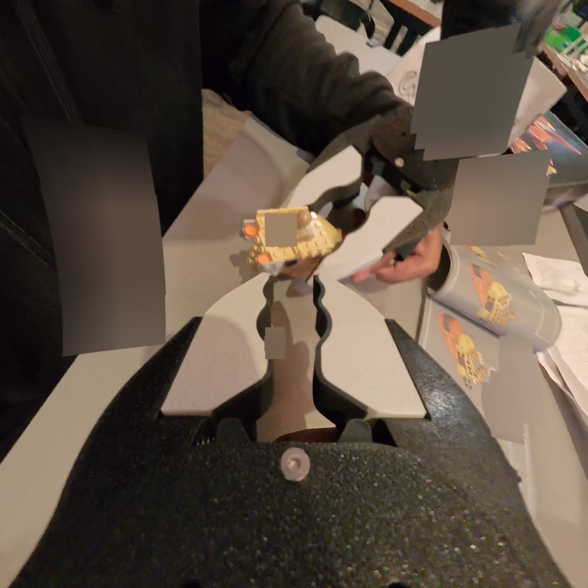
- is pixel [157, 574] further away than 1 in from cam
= yes
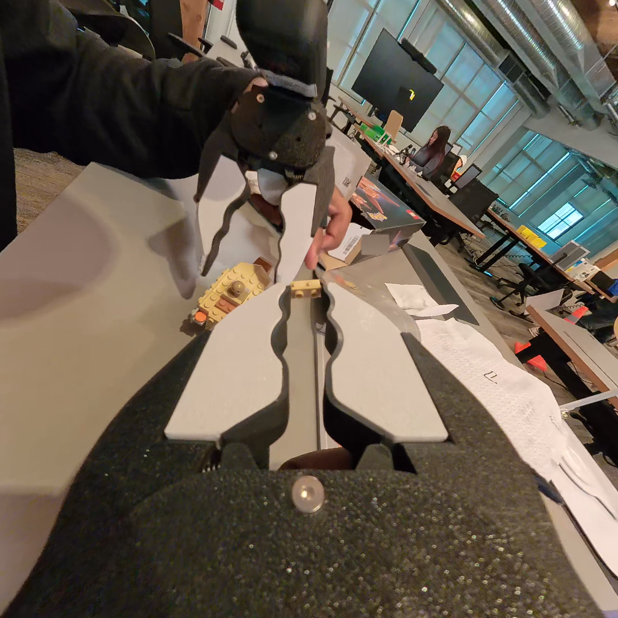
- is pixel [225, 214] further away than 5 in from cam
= yes
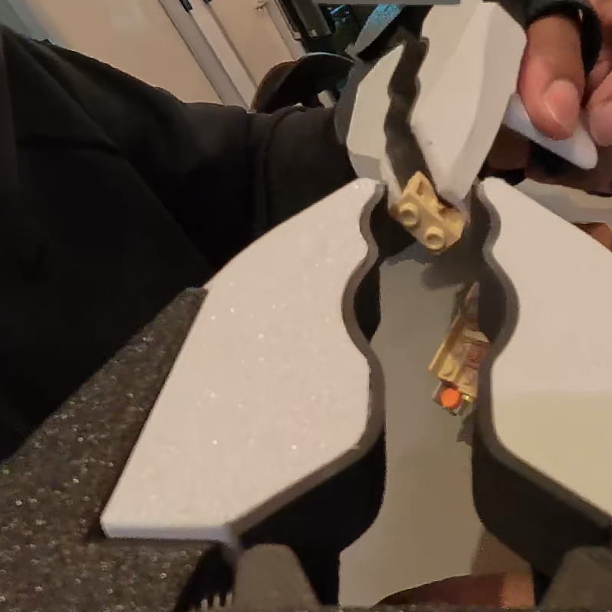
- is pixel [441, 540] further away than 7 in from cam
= yes
